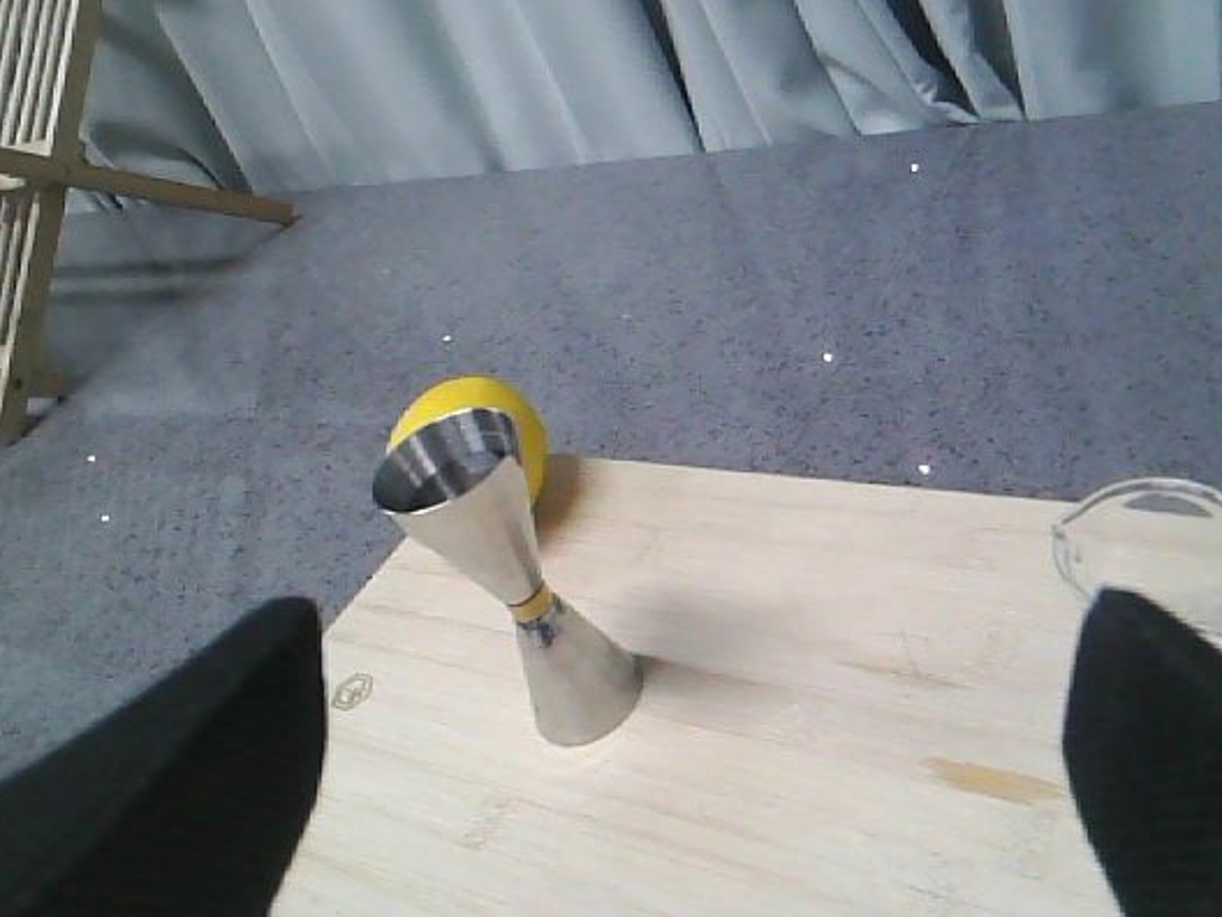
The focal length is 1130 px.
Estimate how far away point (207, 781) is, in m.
0.09
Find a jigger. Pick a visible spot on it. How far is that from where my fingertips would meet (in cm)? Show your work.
Where the fingertips would meet: pixel (720, 672), depth: about 11.7 cm
Jigger: pixel (452, 480), depth: about 34.7 cm
Forward = object depth - fingertip depth = 34.7 - 11.7 = 23.0 cm
Right of the fingertips: about -8.1 cm
Down from the fingertips: about 0.4 cm
Straight-line distance = sqrt(forward^2 + right^2 + down^2) = sqrt(23.0^2 + (-8.1)^2 + 0.4^2) = 24.4 cm
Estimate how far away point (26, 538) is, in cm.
68.3
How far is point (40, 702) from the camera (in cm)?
54.3
